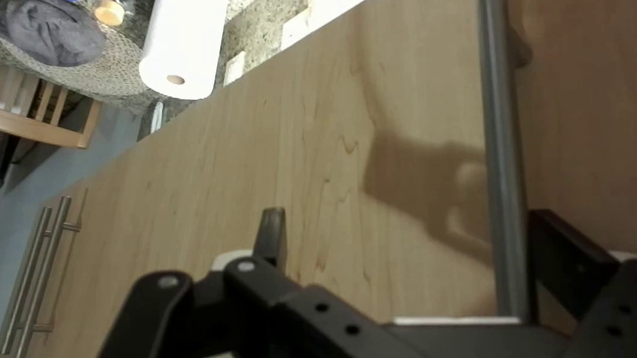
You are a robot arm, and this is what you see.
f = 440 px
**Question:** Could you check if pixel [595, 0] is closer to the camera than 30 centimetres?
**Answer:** yep

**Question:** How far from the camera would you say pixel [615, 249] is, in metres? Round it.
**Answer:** 0.14 metres

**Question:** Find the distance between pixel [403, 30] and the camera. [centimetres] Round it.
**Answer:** 25 centimetres

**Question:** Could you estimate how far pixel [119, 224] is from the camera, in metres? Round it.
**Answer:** 0.49 metres

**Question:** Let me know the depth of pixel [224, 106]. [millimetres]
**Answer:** 387 millimetres

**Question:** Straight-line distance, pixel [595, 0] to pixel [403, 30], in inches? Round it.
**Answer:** 4 inches

